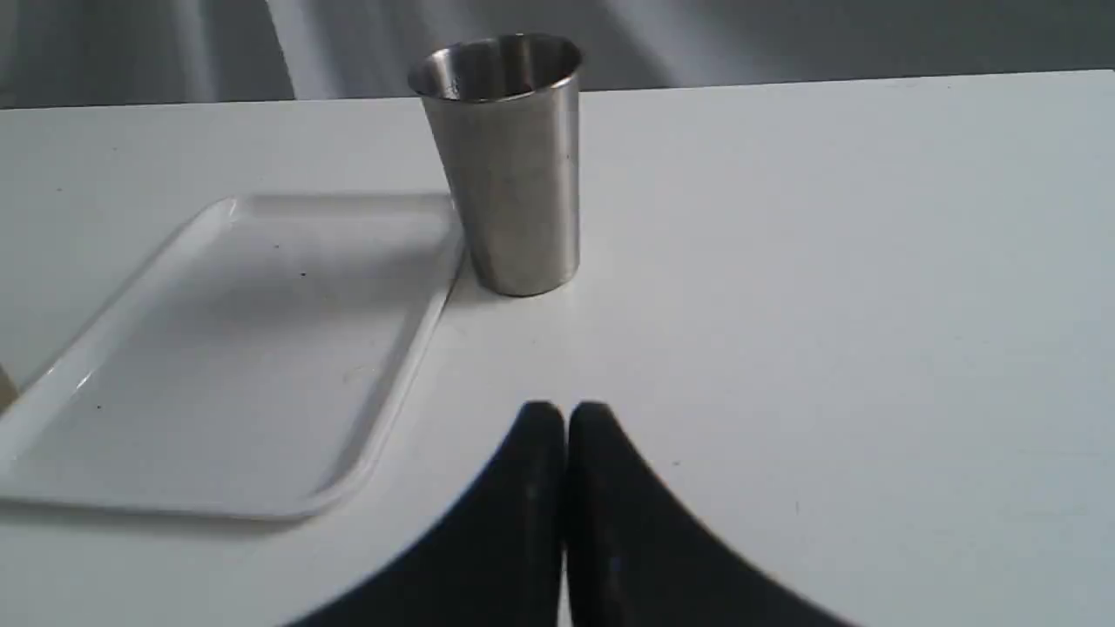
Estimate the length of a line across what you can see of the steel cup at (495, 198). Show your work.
True size ~ 14.1 cm
Endpoints: (495, 37), (495, 292)
Size in pixels = 292 - 37 = 255 px
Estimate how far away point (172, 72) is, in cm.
101.0
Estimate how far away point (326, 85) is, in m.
1.009
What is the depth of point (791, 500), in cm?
31.2
